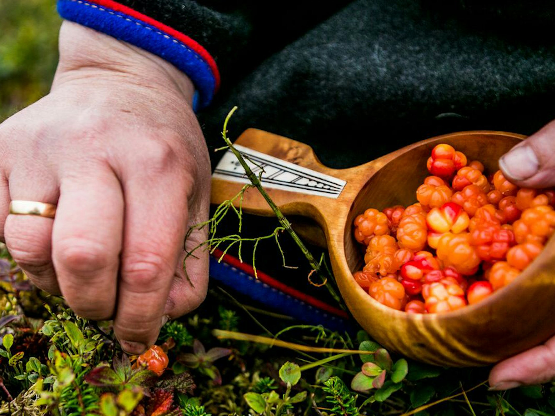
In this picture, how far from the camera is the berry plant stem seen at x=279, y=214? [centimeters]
32.0
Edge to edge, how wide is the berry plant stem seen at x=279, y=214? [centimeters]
0.3
